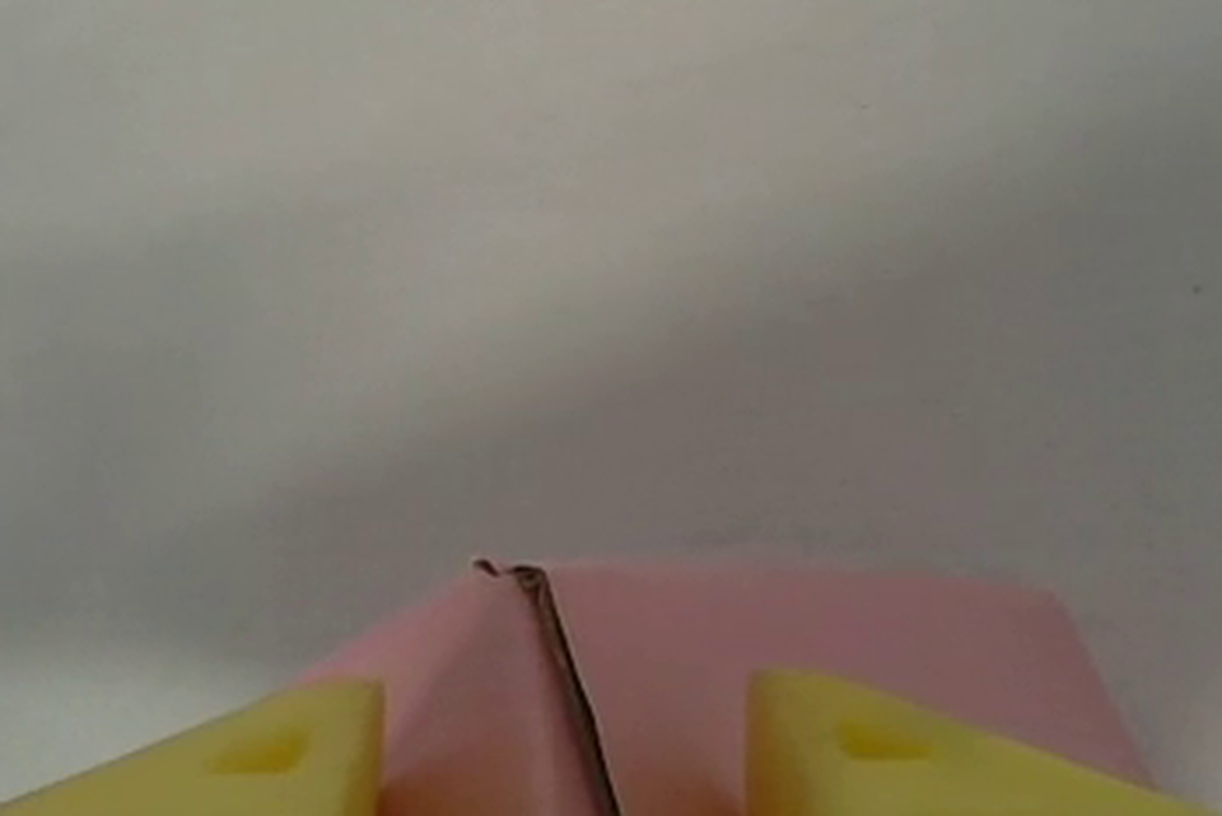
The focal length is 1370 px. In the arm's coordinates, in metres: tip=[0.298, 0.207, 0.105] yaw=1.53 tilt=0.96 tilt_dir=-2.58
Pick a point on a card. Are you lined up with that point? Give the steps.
Card: at (540, 775)
Spot straight below the gripper: (560, 733)
Error right in the picture ≈ 0.002 m
Error up in the picture ≈ -0.002 m
Picture right, in the arm's axes = (cos(yaw), sin(yaw)) = (cos(1.53), sin(1.53)) = (0.041, 0.999)
Picture up, in the arm's axes = (-sin(yaw), cos(yaw)) = (-0.999, 0.041)
Move = error right × picture right + error up × picture up = 0.002 × (0.041, 0.999) + (-0.002) × (-0.999, 0.041) = (0.002, 0.002) m
Target = tip + move = (0.298, 0.207) + (0.002, 0.002) = (0.300, 0.209) m
Length of the move = √(0.002² + 0.002²) = 0.003 m
Lined up (within 0.02 m)? 0.003 < 0.02, so yes
